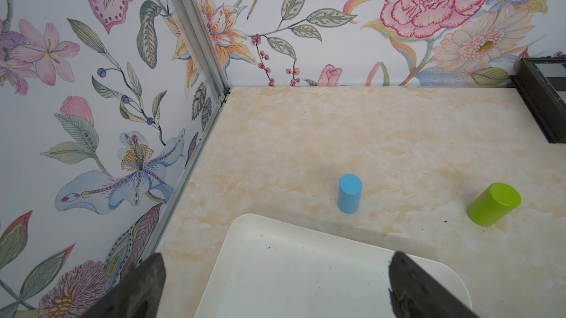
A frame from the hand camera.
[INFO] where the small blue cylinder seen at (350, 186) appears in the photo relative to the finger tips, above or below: above
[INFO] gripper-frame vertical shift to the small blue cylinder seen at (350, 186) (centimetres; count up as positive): -10.2
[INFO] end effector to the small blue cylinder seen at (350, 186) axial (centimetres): 17.7
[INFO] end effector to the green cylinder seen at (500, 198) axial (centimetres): 13.9
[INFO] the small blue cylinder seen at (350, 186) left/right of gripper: right
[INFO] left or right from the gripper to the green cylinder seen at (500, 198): right
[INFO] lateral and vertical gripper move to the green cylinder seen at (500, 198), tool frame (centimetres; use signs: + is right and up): 25.3, -8.9
